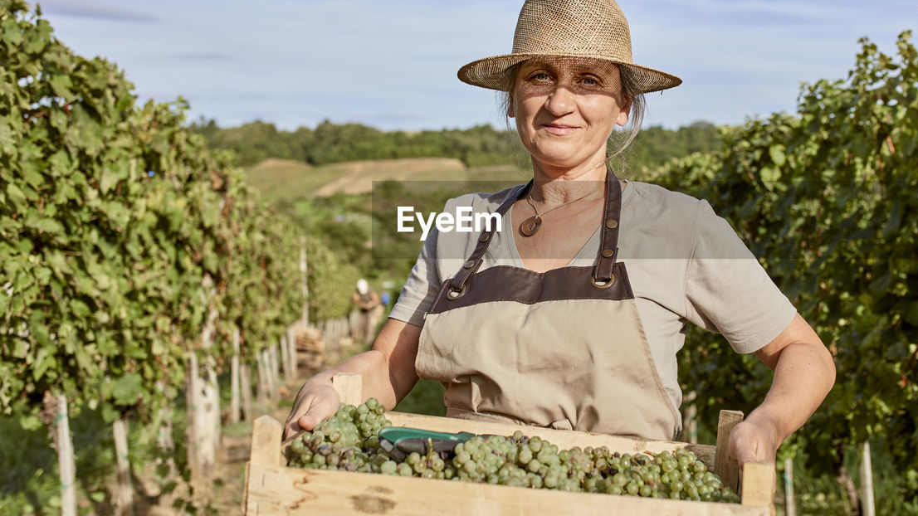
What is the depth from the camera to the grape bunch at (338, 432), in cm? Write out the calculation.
Edges: (286, 446), (379, 447)
Real size across the view: about 17.8 cm
Apparent size = sqrt((379 - 286)^2 + (447 - 446)^2) = 93 px
Focal length: about 890 px
Depth = focal length * real size / apparent size = 890 * 17.8 / 93 = 170.3 cm
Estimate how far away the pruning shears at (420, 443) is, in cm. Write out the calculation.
Edges: (378, 435), (475, 436)
Real size across the view: about 18.6 cm
Apparent size = sqrt((475 - 378)^2 + (436 - 435)^2) = 97 px
Depth = focal length * real size / apparent size = 890 * 18.6 / 97 = 170.7 cm
